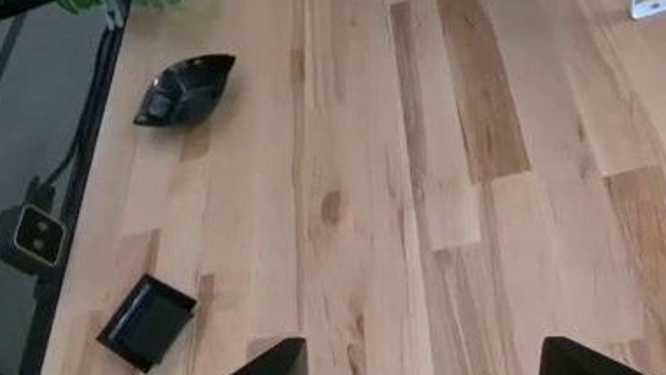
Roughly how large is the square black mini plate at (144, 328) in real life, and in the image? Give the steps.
Physical size ~ 6.0 cm
Edge pixels: (123, 356), (172, 288)
Size in the image = sqrt((172 - 123)**2 + (356 - 288)**2) = 84 px
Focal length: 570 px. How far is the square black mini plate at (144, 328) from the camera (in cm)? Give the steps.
Depth = focal length * physical size / size in the image = 570 * 6.0 / 84 = 40.7 cm
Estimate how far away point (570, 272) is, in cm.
36.4
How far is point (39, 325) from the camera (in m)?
0.47
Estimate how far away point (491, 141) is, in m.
0.43
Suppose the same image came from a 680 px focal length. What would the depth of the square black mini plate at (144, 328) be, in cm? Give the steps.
Depth = focal length * physical size / size in the image = 680 * 6.0 / 84 = 48.6 cm
